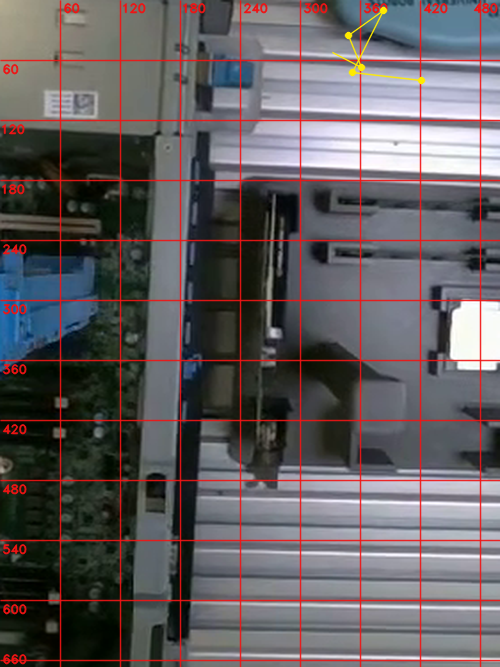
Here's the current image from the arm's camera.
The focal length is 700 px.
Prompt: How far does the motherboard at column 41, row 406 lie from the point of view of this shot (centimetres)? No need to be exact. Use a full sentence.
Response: From the viewpoint of this photo, the motherboard at column 41, row 406 is 49 centimetres away.

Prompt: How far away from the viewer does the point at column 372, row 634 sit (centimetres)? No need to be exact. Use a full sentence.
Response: Along the camera's viewing axis, the point at column 372, row 634 is 55 centimetres out.

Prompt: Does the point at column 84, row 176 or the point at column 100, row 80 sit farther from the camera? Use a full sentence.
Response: Of the two, the point at column 84, row 176 and the point at column 100, row 80, the farther is the point at column 84, row 176.

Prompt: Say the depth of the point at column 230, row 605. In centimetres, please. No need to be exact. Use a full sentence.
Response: The point at column 230, row 605 sits 54 centimetres from the camera.

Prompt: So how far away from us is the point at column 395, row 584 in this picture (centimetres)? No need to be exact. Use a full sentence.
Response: Along the camera's viewing axis, the point at column 395, row 584 is 55 centimetres out.

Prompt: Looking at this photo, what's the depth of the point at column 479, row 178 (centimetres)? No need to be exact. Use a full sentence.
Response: The point at column 479, row 178 appears at a camera distance of 51 centimetres.

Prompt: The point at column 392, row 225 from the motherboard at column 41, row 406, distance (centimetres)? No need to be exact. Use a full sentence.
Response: The 3D distance between the point at column 392, row 225 and the motherboard at column 41, row 406 comes to 28 centimetres.

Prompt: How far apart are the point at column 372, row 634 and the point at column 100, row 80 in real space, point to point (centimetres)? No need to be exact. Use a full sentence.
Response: Measured in 3D, the distance from the point at column 372, row 634 to the point at column 100, row 80 is 44 centimetres.

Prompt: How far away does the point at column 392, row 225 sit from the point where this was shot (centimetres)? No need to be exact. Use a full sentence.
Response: From the viewpoint of this photo, the point at column 392, row 225 is 50 centimetres away.

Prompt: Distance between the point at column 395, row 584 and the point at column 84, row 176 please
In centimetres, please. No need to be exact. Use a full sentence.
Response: Taking depth into account, the point at column 395, row 584 and the point at column 84, row 176 are 37 centimetres apart.

